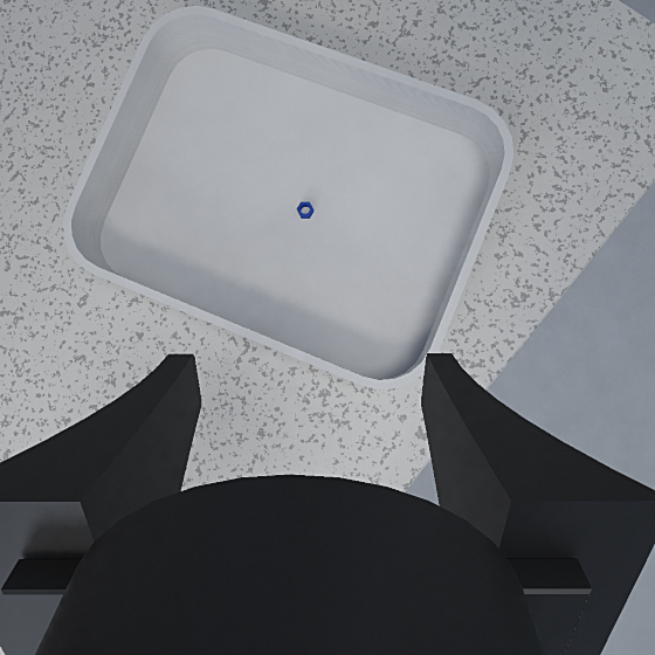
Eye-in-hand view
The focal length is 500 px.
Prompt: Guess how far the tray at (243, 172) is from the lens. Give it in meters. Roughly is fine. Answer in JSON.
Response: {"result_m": 0.44}

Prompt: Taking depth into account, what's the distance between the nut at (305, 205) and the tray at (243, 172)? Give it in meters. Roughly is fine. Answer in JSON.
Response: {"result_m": 0.06}

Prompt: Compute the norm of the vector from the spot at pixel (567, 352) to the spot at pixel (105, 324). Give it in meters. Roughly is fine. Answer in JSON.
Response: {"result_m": 1.12}

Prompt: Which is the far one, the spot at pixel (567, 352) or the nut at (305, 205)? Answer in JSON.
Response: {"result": "spot at pixel (567, 352)"}

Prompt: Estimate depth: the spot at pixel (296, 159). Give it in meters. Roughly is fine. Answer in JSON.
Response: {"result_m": 0.44}

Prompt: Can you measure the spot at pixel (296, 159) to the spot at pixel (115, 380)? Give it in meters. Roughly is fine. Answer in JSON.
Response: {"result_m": 0.25}

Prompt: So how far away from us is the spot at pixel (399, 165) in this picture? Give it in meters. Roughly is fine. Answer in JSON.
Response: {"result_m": 0.43}

